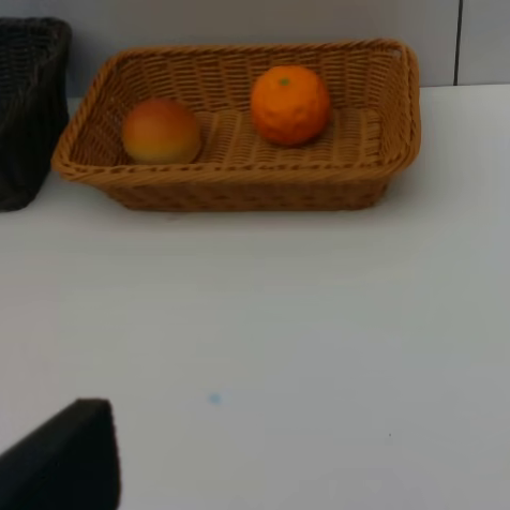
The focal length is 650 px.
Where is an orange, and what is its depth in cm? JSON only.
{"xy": [291, 102], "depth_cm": 56.0}
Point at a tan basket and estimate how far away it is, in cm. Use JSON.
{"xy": [344, 170], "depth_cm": 48.9}
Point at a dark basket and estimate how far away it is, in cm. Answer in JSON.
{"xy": [29, 48], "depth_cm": 60.2}
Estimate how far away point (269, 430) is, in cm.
42.0
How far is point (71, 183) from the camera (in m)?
0.597
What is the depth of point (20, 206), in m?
0.573
